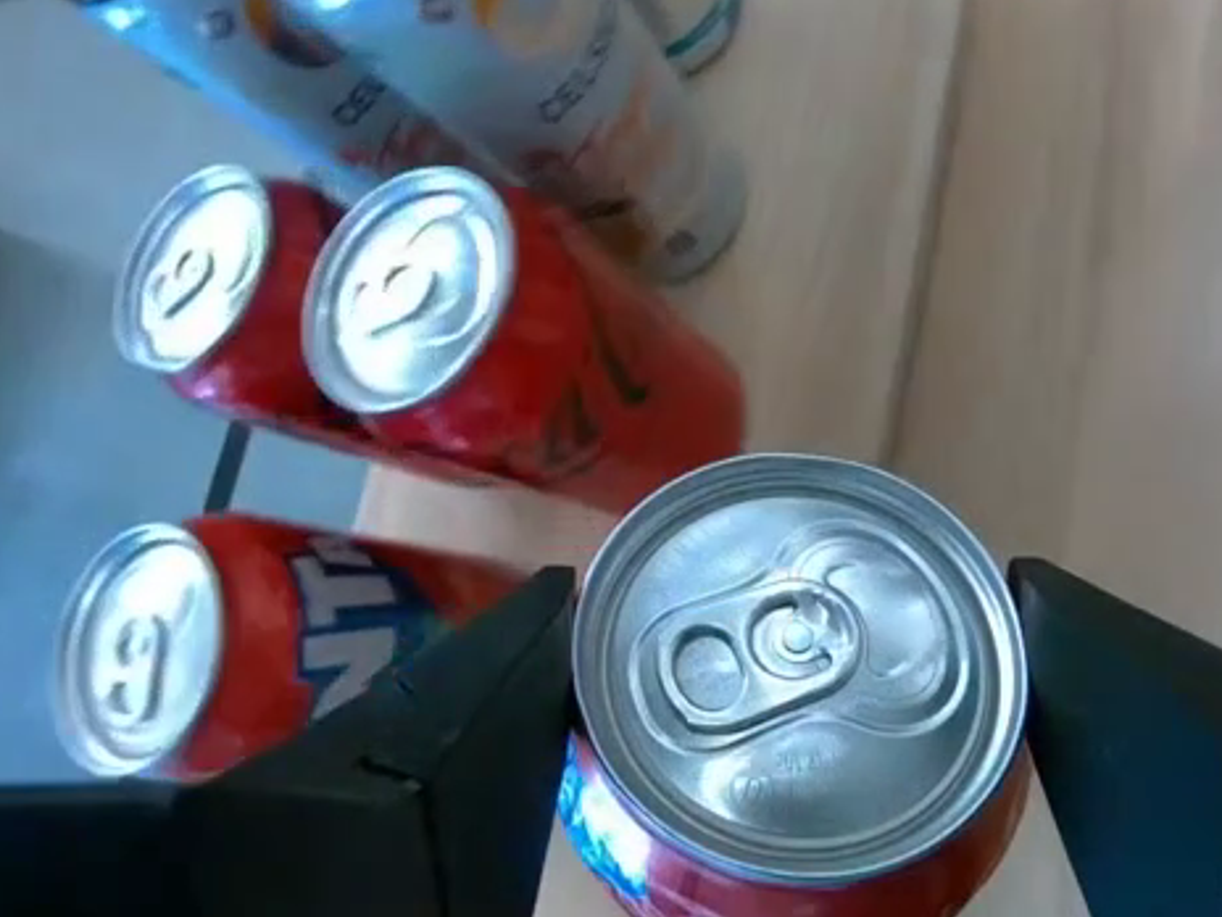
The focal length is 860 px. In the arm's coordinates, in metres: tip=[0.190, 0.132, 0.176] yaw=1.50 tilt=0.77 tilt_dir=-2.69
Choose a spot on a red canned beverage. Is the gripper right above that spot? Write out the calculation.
Red canned beverage: at (799, 770)
Spot straight below the gripper: (792, 607)
Offset right in the picture ≈ 0.005 m
Offset up in the picture ≈ -0.019 m
Picture right, in the arm's axes = (cos(yaw), sin(yaw)) = (cos(1.50), sin(1.50)) = (0.071, 0.997)
Picture up, in the arm's axes = (-sin(yaw), cos(yaw)) = (-0.997, 0.071)
Move = offset right · picture right + offset up · picture up = 0.005 · (0.071, 0.997) + (-0.019) · (-0.997, 0.071) = (0.019, 0.004) m
Target = tip + move = (0.190, 0.132) + (0.019, 0.004) = (0.209, 0.136) m
Distance to move = √(0.019² + 0.004²) = 0.019 m
Lined up (within 0.02 m)? 0.019 < 0.02, so yes
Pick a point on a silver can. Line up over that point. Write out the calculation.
Silver can: at (517, 54)
Spot straight below the gripper: (792, 607)
Offset right in the picture ≈ -0.067 m
Offset up in the picture ≈ 0.128 m
Picture right, in the arm's axes = (cos(yaw), sin(yaw)) = (cos(1.50), sin(1.50)) = (0.071, 0.997)
Picture up, in the arm's axes = (-sin(yaw), cos(yaw)) = (-0.997, 0.071)
Move = offset right · picture right + offset up · picture up = -0.067 · (0.071, 0.997) + 0.128 · (-0.997, 0.071) = (-0.132, -0.058) m
Target = tip + move = (0.190, 0.132) + (-0.132, -0.058) = (0.058, 0.074) m
Distance to move = √((-0.132)² + (-0.058)²) = 0.144 m
Lined up already (within 0.02 m)? 0.144 ≥ 0.02, so no
